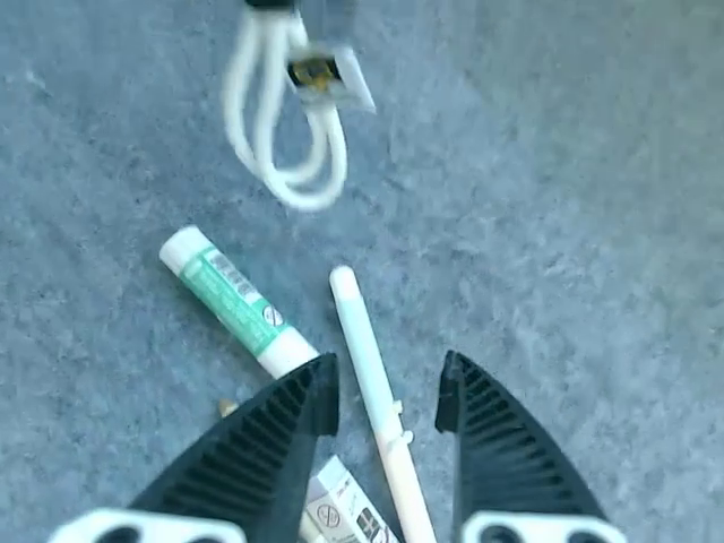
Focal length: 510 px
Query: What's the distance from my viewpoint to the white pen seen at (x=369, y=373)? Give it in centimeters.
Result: around 21.7 centimeters
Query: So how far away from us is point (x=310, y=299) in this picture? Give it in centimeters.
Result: around 22.6 centimeters
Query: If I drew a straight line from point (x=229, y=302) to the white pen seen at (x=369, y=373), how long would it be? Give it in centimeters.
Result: around 6.5 centimeters
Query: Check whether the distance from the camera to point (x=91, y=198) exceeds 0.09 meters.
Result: yes
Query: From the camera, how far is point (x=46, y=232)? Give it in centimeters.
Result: around 21.9 centimeters
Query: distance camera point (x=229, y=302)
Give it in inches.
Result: around 8.0 inches
